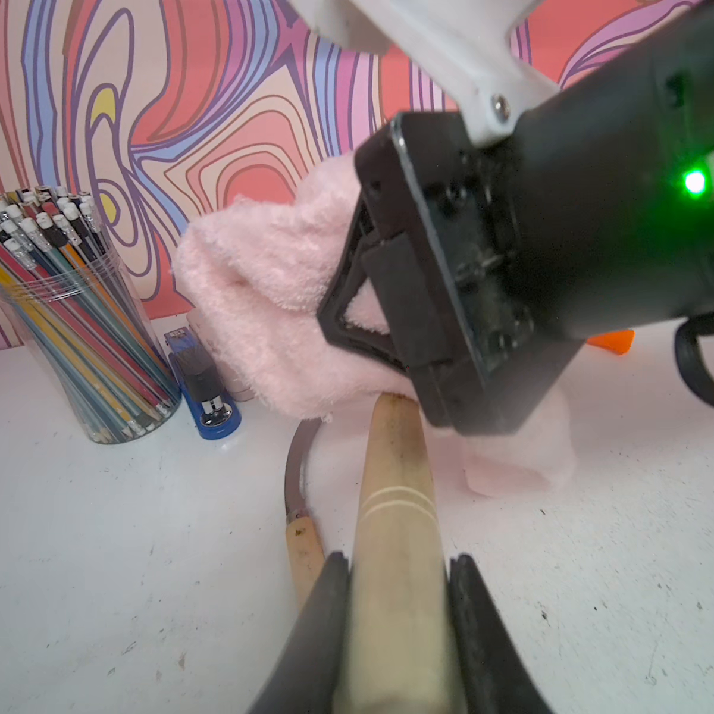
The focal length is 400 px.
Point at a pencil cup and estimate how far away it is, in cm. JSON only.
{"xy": [78, 316], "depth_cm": 29.9}
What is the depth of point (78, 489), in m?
0.323
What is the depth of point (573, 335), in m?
0.102
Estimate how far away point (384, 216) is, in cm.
8.2
